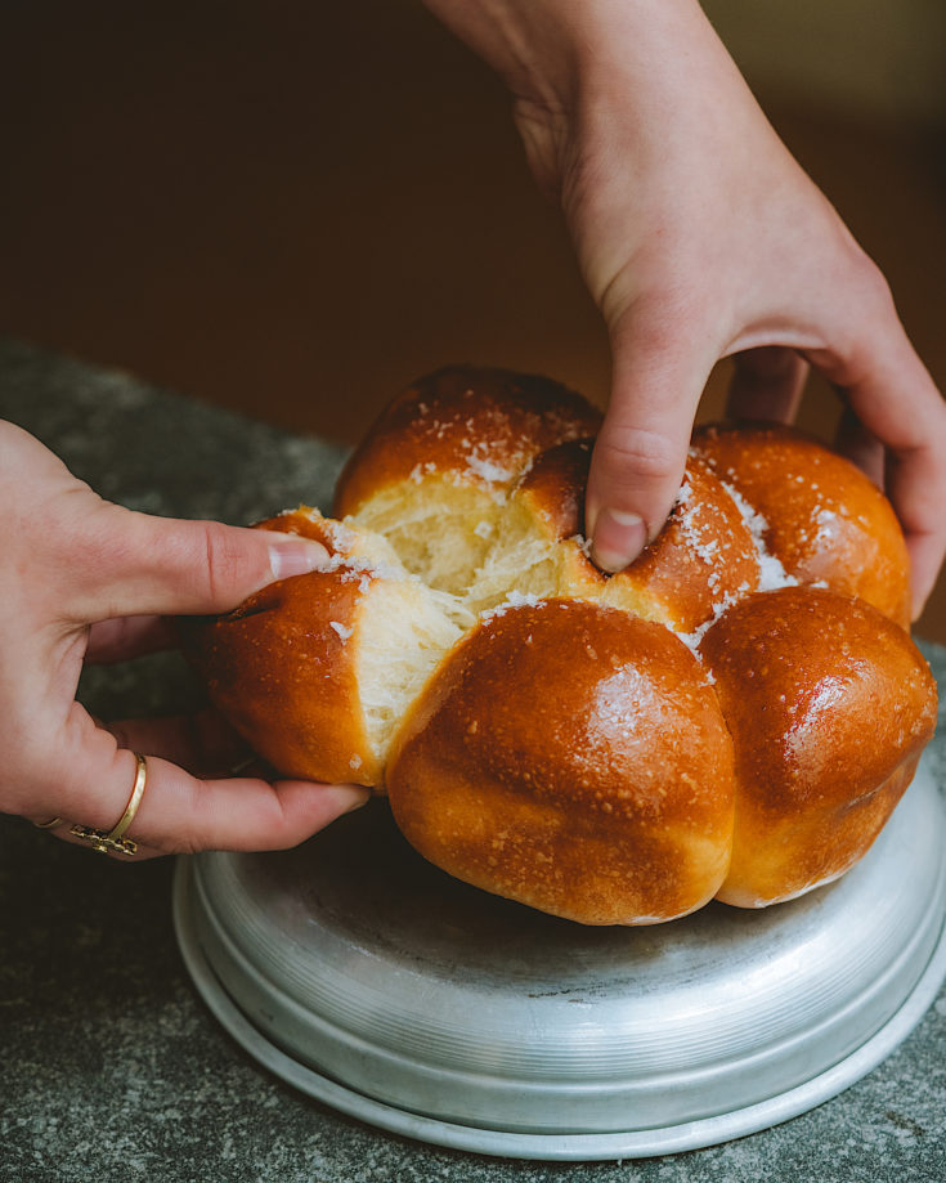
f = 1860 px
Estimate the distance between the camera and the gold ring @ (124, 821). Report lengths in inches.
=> 15.5 in.
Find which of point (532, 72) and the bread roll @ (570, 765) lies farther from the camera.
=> Point (532, 72).
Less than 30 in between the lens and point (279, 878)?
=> Yes.
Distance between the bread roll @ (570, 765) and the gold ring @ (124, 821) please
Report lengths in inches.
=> 3.9 in.
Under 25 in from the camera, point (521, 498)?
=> Yes.
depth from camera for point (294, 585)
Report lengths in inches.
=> 15.8 in.
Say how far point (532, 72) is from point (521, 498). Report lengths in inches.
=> 4.5 in.
